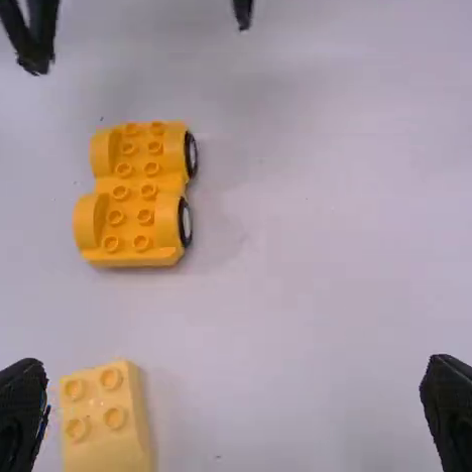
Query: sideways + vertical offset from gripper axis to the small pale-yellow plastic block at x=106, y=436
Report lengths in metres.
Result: 0.054 metres to the left, 0.073 metres down
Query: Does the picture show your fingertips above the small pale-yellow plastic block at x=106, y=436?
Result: yes
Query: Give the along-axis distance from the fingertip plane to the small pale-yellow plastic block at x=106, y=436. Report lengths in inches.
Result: 1.5 inches
